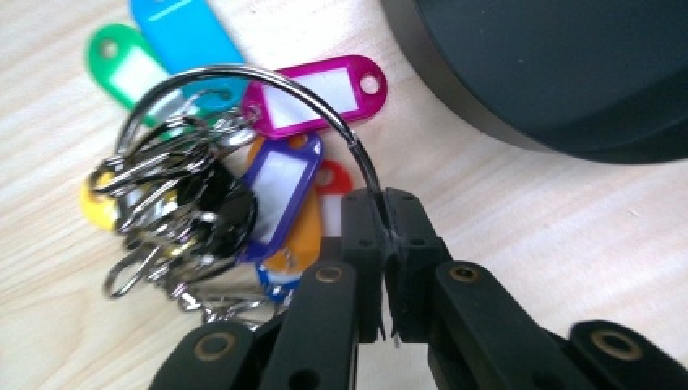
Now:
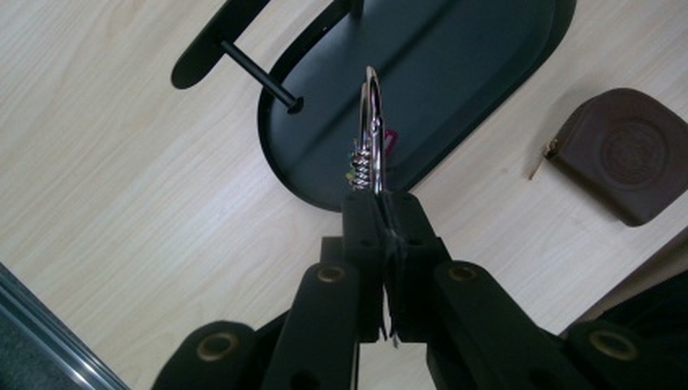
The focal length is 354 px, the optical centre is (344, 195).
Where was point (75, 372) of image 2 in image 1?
out of view
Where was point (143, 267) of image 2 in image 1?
out of view
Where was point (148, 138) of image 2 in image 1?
out of view
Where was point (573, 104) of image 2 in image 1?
out of view
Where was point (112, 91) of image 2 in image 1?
out of view
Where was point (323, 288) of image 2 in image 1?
on the gripper
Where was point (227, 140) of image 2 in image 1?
out of view
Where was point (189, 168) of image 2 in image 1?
out of view
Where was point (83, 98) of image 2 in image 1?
out of view
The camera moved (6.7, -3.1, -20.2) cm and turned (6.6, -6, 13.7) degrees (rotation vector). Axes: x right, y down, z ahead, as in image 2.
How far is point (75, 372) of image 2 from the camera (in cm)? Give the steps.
Same point in image 1: out of view, so can't triangulate
Depth: about 110.6 cm
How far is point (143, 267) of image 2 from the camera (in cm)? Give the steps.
Same point in image 1: out of view, so can't triangulate
Depth: about 33.3 cm
